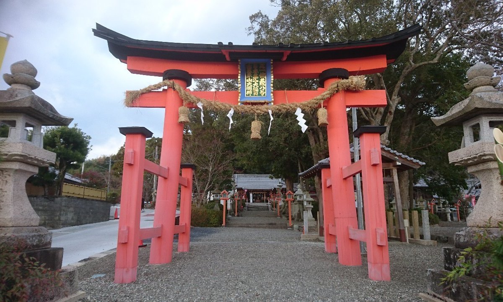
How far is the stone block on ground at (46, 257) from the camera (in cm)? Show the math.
Edges: (23, 251), (63, 251)
True size ≈ 38.4 cm
Size in pixels = 63 - 23 = 40 px
Focal length ≈ 290 px
Depth = focal length × true size / size in pixels = 290 × 38.4 / 40 = 278.4 cm
